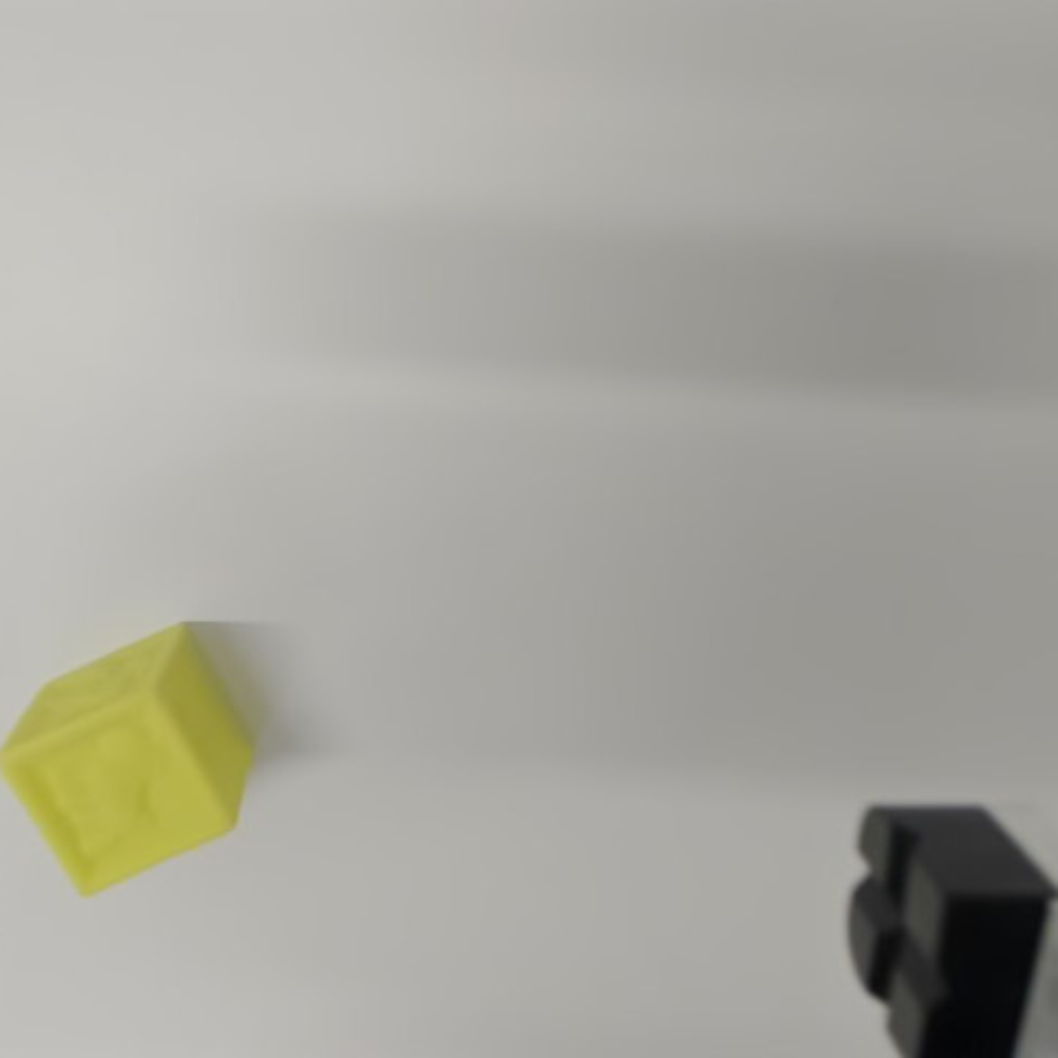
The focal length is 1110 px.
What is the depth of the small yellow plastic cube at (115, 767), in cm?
35.2
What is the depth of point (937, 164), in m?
0.350
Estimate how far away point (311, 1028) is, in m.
0.428
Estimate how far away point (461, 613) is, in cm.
38.5
